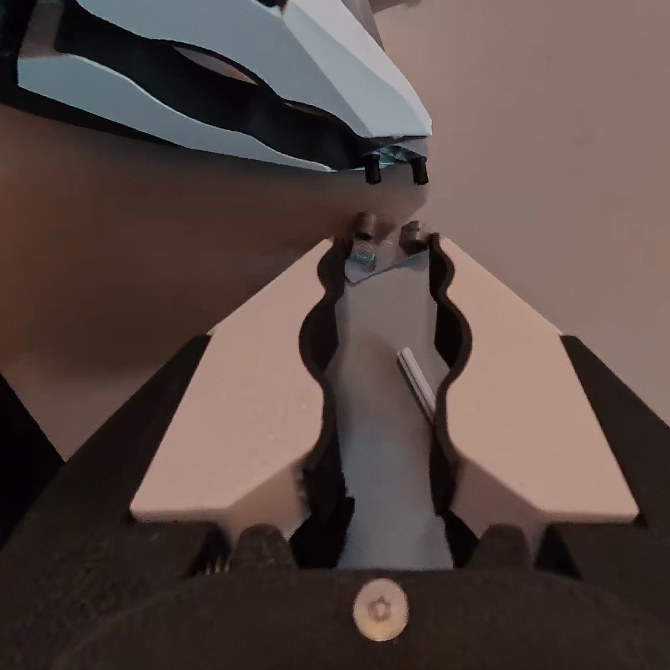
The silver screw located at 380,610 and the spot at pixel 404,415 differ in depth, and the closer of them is the silver screw located at 380,610.
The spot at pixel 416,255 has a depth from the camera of 15 cm.
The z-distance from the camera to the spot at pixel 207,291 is 15 cm.
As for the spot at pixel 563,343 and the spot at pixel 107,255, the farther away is the spot at pixel 107,255.
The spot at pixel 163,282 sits 15 cm from the camera.
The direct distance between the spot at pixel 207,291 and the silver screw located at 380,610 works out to 12 cm.
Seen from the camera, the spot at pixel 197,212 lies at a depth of 16 cm.
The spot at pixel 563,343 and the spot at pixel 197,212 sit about 12 cm from each other.
